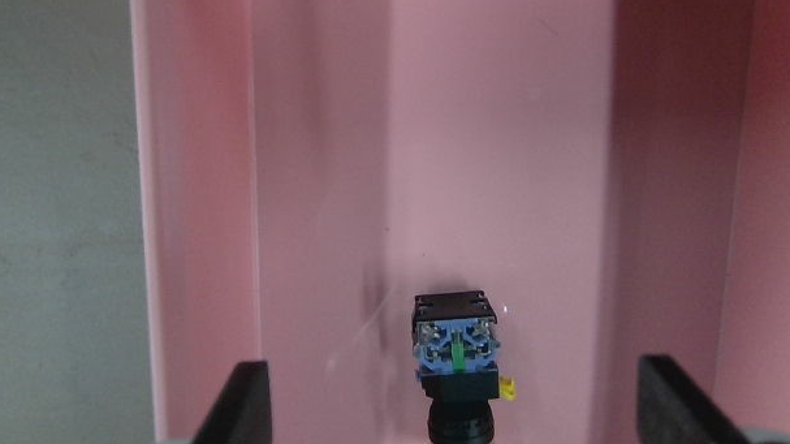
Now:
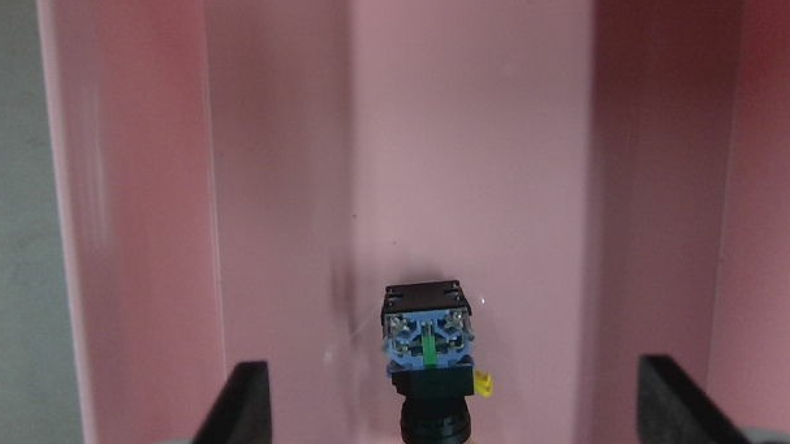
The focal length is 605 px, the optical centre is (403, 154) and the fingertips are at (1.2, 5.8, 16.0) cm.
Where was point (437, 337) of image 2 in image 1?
[466, 344]
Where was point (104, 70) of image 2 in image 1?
[181, 94]
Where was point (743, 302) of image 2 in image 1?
[749, 311]
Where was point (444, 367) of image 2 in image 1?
[471, 372]
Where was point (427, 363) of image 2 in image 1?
[456, 368]
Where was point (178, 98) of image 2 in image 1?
[231, 115]
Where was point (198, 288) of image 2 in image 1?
[241, 295]
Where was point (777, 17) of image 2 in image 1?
[783, 50]
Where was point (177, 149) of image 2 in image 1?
[228, 163]
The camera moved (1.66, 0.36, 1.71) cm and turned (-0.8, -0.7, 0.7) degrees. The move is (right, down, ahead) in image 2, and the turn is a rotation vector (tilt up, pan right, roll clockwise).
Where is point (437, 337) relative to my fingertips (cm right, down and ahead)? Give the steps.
In image 1: (466, 344)
Lens distortion: small
With the camera's turn undone = (466, 344) rotated by (0.8, 0.7, -0.7) degrees = (475, 334)
Parallax in x = 475 - 437 = 38 px
Pixels from centre = 475 - 403 = 72 px
Depth = (focal length × move right - pixels from centre × move ahead) / parallax = (605 × 1.66 - 72 × 1.71) / 38 = (1004.3 - 123.12) / 38 = 881.18 / 38 = 23.2 cm
Right of the camera = (x - centre x) × depth / focal length = (437 - 403) × 23.2 / 605 = 1.3 cm
Down from the camera = (y - centre y) × depth / focal length = (337 - 154) × 23.2 / 605 = 7.0 cm
From the fingertips = (right, down, depth) - fingertips = (1.3, 7.0, 23.2) - (1.2, 5.8, 16.0) = (0.1, 1.2, 7.2) cm
Between the fingers? no
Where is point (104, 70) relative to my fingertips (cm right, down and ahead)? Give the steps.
In image 1: (181, 94)
Lens distortion: small
With the camera's turn undone = (181, 94) rotated by (0.8, 0.7, -0.7) degrees = (188, 88)
Parallax in x = 188 - 104 = 84 px
Pixels from centre = 188 - 403 = -215 px
Depth = (focal length × move right - pixels from centre × move ahead) / parallax = (605 × 1.66 - (-215) × 1.71) / 84 = (1004.3 - (-367.65)) / 84 = 1371.95 / 84 = 16.3 cm
Right of the camera = (x - centre x) × depth / focal length = (104 - 403) × 16.3 / 605 = -8.1 cm
Down from the camera = (y - centre y) × depth / focal length = (70 - 154) × 16.3 / 605 = -2.3 cm
From the fingertips = (right, down, depth) - fingertips = (-8.1, -2.3, 16.3) - (1.2, 5.8, 16.0) = (-9.3, -8.1, 0.3) cm
Between the fingers? no
